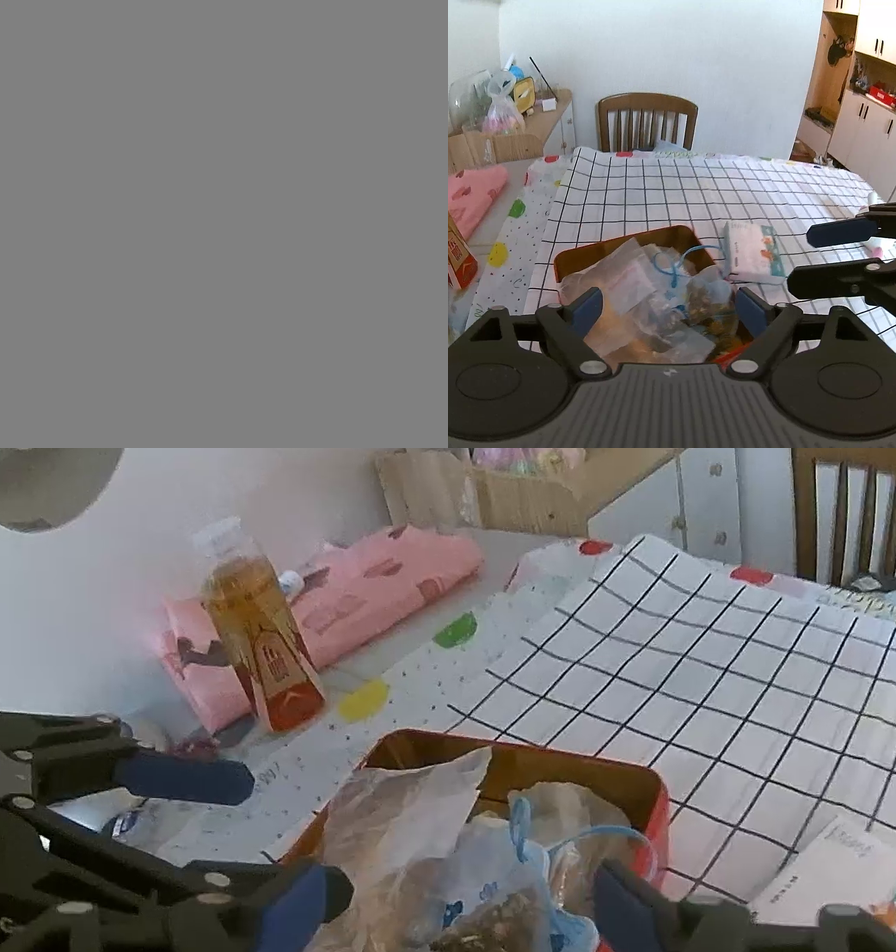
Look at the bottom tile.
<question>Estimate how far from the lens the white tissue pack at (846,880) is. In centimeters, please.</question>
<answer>Roughly 28.6 cm.</answer>
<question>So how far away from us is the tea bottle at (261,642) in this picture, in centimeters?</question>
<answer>Estimated at 50.7 cm.</answer>
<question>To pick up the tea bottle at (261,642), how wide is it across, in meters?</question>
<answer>Close to 0.065 m.</answer>
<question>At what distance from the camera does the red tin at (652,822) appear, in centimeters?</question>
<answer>It's about 30.4 cm away.</answer>
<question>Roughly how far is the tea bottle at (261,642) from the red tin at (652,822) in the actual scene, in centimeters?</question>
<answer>It's about 34.8 cm.</answer>
